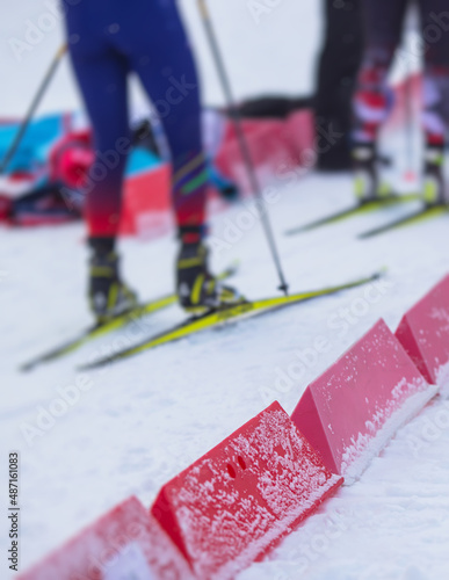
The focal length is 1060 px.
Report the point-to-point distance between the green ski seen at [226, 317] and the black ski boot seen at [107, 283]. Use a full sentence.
Measured in 3D, the distance from the green ski seen at [226, 317] to the black ski boot seen at [107, 283] is 1.8 feet.
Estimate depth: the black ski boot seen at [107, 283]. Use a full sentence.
The estimated depth of the black ski boot seen at [107, 283] from the camera is 13.2 feet.
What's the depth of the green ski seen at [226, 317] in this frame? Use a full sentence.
From the lens, the green ski seen at [226, 317] is about 12.3 feet away.
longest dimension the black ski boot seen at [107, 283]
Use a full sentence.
Taking its longest dimension, the black ski boot seen at [107, 283] measures about 1.0 feet.
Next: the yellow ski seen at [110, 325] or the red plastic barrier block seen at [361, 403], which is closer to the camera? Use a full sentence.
For the yellow ski seen at [110, 325] versus the red plastic barrier block seen at [361, 403], closer to the camera is the red plastic barrier block.
